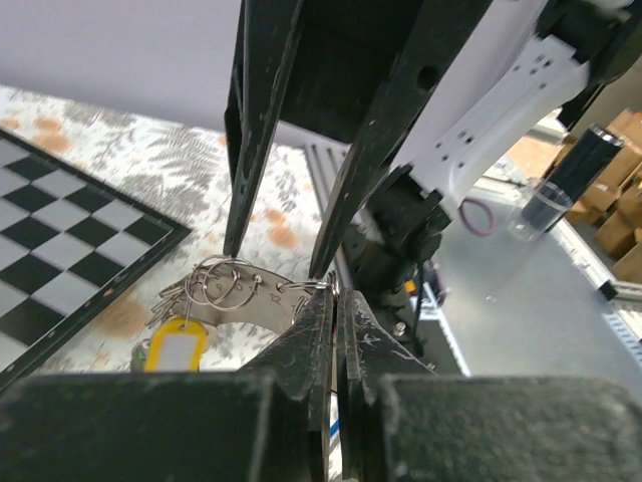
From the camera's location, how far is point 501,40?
0.709m

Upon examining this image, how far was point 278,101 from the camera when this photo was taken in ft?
0.473

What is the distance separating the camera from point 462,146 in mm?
436

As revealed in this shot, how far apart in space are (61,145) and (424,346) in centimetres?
50.6

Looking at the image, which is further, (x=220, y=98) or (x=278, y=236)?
(x=220, y=98)

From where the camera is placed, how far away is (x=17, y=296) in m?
0.364

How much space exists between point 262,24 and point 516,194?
2.995 ft

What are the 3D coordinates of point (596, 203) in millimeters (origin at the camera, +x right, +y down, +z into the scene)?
(2126, -291, 3182)

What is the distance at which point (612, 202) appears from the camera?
3.097 m

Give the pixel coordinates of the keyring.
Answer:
(243,302)

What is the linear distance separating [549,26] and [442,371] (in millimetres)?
374

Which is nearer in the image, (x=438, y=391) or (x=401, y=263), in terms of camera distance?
(x=438, y=391)

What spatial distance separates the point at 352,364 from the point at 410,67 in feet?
0.346

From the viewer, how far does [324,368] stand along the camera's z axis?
0.081 m

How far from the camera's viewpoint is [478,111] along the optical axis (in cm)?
43.7

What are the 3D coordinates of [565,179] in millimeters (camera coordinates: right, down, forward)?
(448, -113, 761)

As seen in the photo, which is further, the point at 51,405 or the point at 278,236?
the point at 278,236

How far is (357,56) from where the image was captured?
0.167 m
